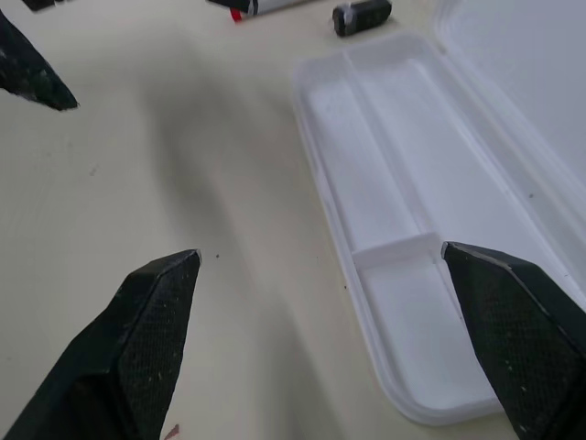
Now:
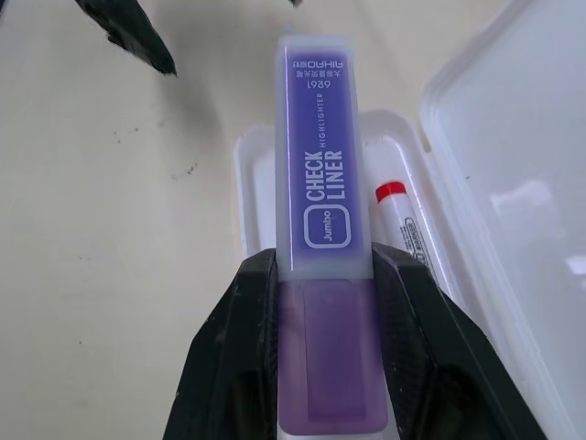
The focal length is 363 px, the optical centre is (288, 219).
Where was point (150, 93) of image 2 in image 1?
[63, 126]
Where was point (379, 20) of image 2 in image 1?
[243, 31]
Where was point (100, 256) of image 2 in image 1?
[26, 251]
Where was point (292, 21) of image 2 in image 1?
[174, 49]
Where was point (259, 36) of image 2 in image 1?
[148, 65]
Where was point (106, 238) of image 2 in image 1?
[31, 237]
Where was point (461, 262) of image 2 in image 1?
[313, 181]
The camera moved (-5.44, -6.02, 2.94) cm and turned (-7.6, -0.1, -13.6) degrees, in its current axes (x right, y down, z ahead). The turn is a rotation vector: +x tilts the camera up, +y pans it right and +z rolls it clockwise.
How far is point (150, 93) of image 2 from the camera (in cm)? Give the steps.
In image 1: (63, 126)
Lens distortion: small
Corrected for the turn = (63, 126) rotated by (7.6, 0.1, 13.6) degrees = (87, 19)
Parallax in y = 19 − 93 = -74 px
Pixels from centre = 19 − 219 = -200 px
Depth = (focal length × move down − pixels from centre × move ahead) / parallax = (363 × (-6.02) − (-200) × 2.94) / (-74) = (-2185.26 − (-588)) / (-74) = -1597.26 / (-74) = 21.6 cm
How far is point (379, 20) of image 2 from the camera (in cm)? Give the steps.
In image 1: (243, 31)
Lens distortion: small
Corrected for the turn = (243, 31) rotated by (7.6, 0.1, 13.6) degrees = (295, -40)
Parallax in x = 295 − 379 = -84 px
Pixels from centre = 295 − 288 = 7 px
Depth = (focal length × move right − pixels from centre × move ahead) / parallax = (363 × (-5.44) − 7 × 2.94) / (-84) = (-1974.72 − 20.58) / (-84) = -1995.3 / (-84) = 23.8 cm
